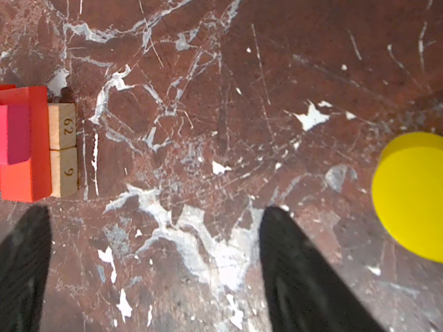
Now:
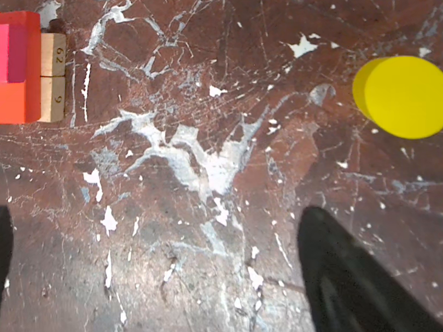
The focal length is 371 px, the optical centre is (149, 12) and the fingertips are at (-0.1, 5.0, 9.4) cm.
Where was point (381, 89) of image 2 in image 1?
[394, 187]
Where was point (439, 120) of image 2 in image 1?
out of view
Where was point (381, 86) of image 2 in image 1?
[393, 182]
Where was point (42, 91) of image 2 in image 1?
[52, 165]
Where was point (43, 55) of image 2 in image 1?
[51, 128]
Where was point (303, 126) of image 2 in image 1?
[320, 215]
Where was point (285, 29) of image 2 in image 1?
[289, 96]
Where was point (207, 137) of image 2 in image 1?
[213, 221]
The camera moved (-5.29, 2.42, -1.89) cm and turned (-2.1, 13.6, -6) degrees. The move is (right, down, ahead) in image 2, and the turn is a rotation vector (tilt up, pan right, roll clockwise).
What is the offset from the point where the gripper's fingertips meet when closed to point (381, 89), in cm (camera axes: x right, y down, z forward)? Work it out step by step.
Same point in image 1: (394, 187)
Lens distortion: small
With the camera's turn undone = (394, 187) rotated by (2.1, -13.6, 6) degrees = (265, 170)
Parallax in x = 265 - 381 = -116 px
Pixels from centre = 265 - 149 = 116 px
Depth = (focal length × move right - pixels from centre × move ahead) / parallax = (371 × (-5.29) - 116 × (-1.89)) / (-116) = (-1962.59 - (-219.24)) / (-116) = -1743.35 / (-116) = 15.0 cm
Right of the camera ≈ 9.4 cm
Down from the camera ≈ 2.9 cm
From the fingertips = (right, down, depth) - fingertips = (9.4, 2.9, 15.0) - (-0.1, 5.0, 9.4) = (9.5, -2.1, 5.6) cm
Between the fingers? no
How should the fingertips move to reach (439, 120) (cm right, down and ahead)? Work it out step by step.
Same point in image 1: out of view, so can't triangulate
Depth ≈ 14.2 cm
Right of the camera ≈ 11.2 cm
Down from the camera ≈ 3.9 cm
From the fingertips = (right, down, depth) - fingertips = (11.2, 3.9, 14.2) - (-0.1, 5.0, 9.4) = (11.3, -1.1, 4.8) cm
Between the fingers? no
